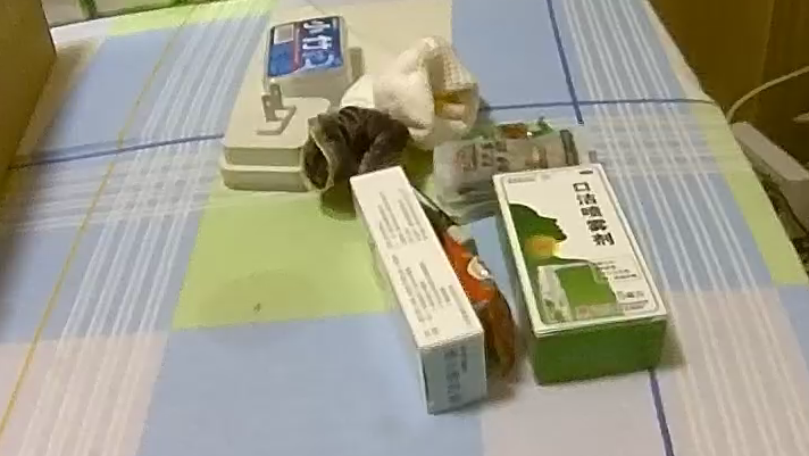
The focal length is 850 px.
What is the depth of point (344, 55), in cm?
51.7
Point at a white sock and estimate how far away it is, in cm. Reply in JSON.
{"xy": [430, 85], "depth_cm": 46.6}
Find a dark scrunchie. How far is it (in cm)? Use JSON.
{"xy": [350, 142], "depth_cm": 43.8}
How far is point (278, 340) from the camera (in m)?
0.387
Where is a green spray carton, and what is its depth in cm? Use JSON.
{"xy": [577, 262], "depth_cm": 36.5}
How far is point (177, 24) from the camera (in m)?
0.640
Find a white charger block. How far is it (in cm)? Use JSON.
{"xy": [265, 142], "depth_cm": 46.2}
